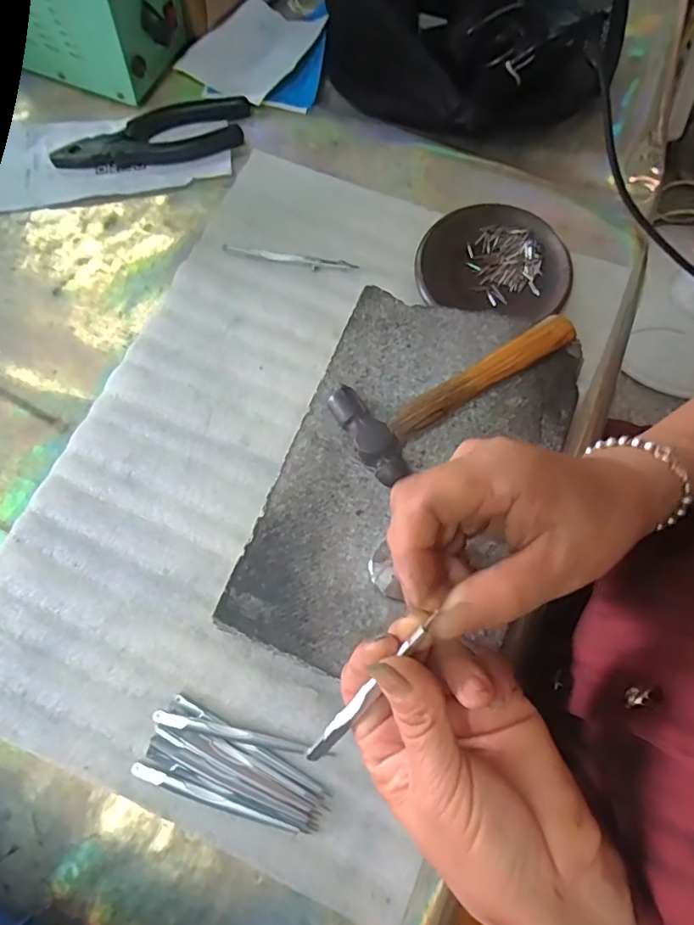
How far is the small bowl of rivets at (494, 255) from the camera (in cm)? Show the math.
Edge pixels: (414, 262), (572, 263)
Real span across the view: about 12.1 cm
Span in pixels = sqrt((572 - 414)^2 + (263 - 262)^2) = 158 px
Focal length: about 530 px
Depth = focal length * real span / span in pixels = 530 * 12.1 / 158 = 40.6 cm
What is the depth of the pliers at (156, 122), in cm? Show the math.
Edge pixels: (51, 153), (248, 117)
Real span across the view: about 16.9 cm
Span in pixels = sqrt((248 - 51)^2 + (153 - 117)^2) = 200 px
Depth = focal length * real span / span in pixels = 530 * 16.9 / 200 = 44.8 cm
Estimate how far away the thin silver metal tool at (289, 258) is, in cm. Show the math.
Edge pixels: (223, 251), (359, 269)
Real span across the view: about 10.6 cm
Span in pixels = sqrt((359 - 223)^2 + (269 - 251)^2) = 137 px
Depth = focal length * real span / span in pixels = 530 * 10.6 / 137 = 41.0 cm
